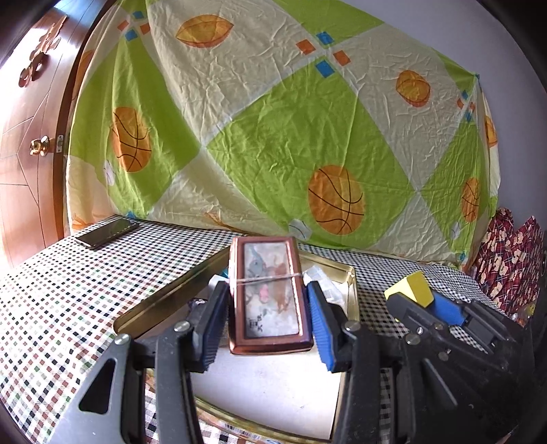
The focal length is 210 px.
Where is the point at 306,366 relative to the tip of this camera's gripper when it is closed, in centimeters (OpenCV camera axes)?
(3.9, 9.8, 4.5)

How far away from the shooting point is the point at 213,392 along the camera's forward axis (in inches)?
5.16

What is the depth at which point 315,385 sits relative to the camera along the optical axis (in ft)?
0.502

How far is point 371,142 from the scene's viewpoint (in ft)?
1.351

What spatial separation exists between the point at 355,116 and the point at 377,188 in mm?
177

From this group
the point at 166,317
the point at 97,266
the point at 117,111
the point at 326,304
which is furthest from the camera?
the point at 117,111

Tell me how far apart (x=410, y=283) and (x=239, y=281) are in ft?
0.389

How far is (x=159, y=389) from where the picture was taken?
0.043 meters

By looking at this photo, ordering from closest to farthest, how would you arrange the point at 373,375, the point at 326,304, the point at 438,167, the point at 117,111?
the point at 373,375 < the point at 326,304 < the point at 117,111 < the point at 438,167

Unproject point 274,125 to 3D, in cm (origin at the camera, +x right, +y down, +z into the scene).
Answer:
(1.4, -22.6, 39.5)

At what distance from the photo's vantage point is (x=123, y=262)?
0.943 ft

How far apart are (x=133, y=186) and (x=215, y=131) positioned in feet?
0.759

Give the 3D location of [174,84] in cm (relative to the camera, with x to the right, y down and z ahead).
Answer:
(-21.1, -33.7, 35.0)

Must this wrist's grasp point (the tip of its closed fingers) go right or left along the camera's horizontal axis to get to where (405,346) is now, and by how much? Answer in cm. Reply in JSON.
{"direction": "right", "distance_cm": 5.4}

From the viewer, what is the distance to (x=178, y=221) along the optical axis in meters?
0.471

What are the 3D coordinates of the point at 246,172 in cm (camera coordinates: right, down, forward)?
(-4.6, -13.1, 43.7)

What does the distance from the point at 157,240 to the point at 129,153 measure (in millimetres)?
225

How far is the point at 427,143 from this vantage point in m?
0.409

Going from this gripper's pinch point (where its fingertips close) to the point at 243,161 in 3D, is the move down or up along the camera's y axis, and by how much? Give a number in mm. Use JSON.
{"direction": "up", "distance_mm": 188}

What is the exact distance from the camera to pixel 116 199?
43.4cm

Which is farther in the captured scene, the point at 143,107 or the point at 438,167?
the point at 438,167

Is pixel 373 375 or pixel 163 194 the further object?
pixel 163 194

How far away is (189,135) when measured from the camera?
0.408 m

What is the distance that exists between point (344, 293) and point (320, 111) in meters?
0.368

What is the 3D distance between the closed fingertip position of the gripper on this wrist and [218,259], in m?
0.173

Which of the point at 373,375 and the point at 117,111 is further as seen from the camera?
the point at 117,111

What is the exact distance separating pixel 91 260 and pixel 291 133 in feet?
1.496
